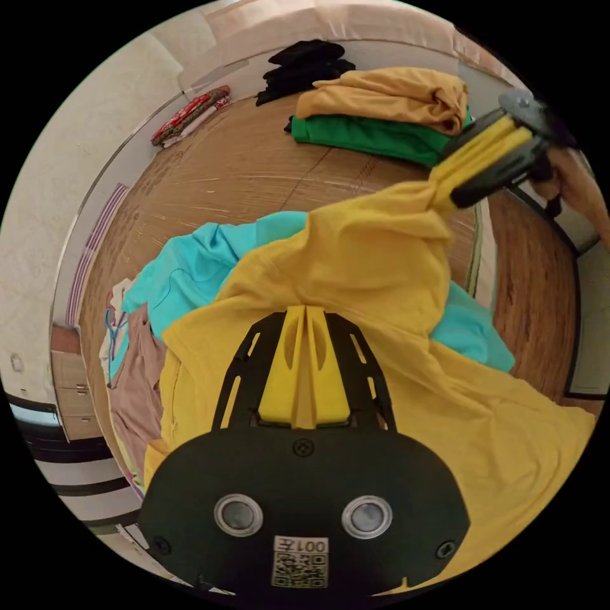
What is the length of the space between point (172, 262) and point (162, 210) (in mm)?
413

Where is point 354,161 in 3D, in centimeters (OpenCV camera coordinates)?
(8.0, -26.4, 24.8)

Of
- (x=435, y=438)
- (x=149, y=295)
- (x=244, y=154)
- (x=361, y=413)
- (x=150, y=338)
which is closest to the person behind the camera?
(x=361, y=413)

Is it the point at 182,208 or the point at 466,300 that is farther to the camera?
the point at 182,208

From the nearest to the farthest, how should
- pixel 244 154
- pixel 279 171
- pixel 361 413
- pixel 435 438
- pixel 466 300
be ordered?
pixel 361 413
pixel 435 438
pixel 466 300
pixel 279 171
pixel 244 154

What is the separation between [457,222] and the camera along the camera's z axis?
0.180 m

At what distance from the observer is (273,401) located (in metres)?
0.065

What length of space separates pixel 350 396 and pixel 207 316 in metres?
0.151

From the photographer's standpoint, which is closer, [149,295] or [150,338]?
[150,338]

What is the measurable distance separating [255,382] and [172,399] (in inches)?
6.85

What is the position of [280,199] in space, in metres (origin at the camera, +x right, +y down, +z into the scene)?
(-0.049, -0.185, 0.265)

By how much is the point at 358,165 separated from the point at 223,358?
35.1 centimetres

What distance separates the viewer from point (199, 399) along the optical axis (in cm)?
14.8

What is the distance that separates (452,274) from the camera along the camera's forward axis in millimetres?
167

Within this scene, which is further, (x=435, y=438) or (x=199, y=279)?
(x=199, y=279)

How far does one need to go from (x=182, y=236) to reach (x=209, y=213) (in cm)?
7.9

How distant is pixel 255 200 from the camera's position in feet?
0.924

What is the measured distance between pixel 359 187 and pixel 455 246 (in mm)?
164

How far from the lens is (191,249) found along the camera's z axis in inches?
10.55

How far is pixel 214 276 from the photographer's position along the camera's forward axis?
24.2cm

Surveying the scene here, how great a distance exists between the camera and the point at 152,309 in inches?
8.15

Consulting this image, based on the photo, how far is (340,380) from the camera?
0.241 ft

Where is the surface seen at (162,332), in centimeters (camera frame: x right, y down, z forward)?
(-16.7, 2.7, 16.2)
